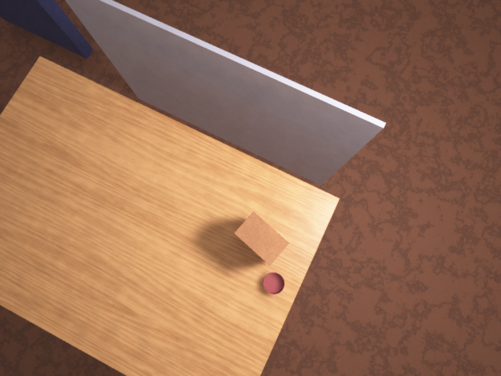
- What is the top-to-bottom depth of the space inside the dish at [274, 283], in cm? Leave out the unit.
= 3
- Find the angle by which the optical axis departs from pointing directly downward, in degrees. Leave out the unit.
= 11
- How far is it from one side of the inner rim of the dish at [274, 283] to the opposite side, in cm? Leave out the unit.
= 7
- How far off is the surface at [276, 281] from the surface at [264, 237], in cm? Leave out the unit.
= 25
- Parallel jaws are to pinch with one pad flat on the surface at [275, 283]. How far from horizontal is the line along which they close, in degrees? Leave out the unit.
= 90
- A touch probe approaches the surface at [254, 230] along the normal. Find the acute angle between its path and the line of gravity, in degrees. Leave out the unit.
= 0
